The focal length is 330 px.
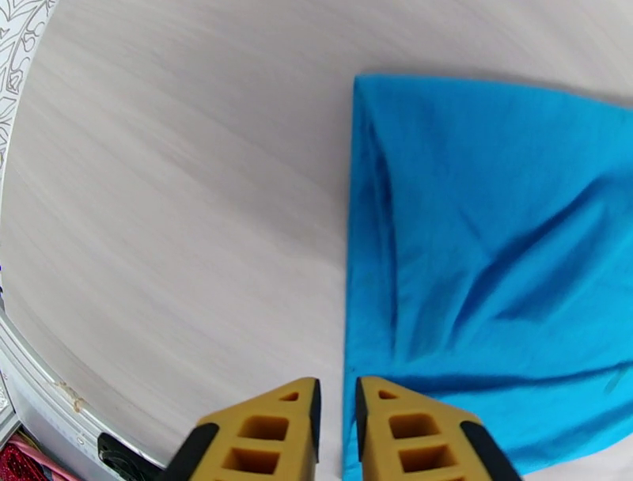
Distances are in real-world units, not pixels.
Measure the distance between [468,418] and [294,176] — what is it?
10.0 cm

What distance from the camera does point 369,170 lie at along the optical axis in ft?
0.397

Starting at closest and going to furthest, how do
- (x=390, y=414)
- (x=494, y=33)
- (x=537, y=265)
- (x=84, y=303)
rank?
(x=390, y=414), (x=494, y=33), (x=537, y=265), (x=84, y=303)

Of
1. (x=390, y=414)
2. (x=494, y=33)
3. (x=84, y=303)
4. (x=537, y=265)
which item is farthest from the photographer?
(x=84, y=303)

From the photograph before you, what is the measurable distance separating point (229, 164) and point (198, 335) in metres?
0.084

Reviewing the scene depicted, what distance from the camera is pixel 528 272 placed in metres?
0.126

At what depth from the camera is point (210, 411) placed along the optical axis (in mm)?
163

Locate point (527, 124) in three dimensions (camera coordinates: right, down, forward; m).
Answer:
(0.081, -0.045, 0.111)

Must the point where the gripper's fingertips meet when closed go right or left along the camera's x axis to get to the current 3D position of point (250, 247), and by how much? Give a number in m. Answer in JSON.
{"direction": "left", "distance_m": 0.034}

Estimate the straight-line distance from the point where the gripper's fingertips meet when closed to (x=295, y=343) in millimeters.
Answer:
57

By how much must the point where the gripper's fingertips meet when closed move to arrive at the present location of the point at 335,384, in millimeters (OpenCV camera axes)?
(1, 25, 60)

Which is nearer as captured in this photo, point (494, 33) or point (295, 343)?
point (494, 33)

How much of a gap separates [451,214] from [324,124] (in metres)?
0.059

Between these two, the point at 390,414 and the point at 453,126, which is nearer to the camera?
the point at 390,414

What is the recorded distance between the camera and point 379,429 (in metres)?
0.061

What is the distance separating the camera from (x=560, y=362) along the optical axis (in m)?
0.139

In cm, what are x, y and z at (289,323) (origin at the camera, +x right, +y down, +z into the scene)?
(-1.6, 3.9, 14.2)

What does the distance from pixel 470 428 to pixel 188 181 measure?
130 mm

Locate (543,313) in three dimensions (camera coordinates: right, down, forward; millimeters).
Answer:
(104, 38, 131)

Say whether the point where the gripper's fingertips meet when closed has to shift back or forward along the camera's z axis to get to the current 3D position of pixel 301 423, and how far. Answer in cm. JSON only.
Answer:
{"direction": "back", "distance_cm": 2.6}

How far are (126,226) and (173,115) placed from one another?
0.057 metres

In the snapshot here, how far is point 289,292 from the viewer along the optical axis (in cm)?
13.8

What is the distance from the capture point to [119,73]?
4.55 inches

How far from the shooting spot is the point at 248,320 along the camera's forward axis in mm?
143

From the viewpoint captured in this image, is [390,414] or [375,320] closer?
[390,414]

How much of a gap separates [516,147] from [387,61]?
0.061 metres

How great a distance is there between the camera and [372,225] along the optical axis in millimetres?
126
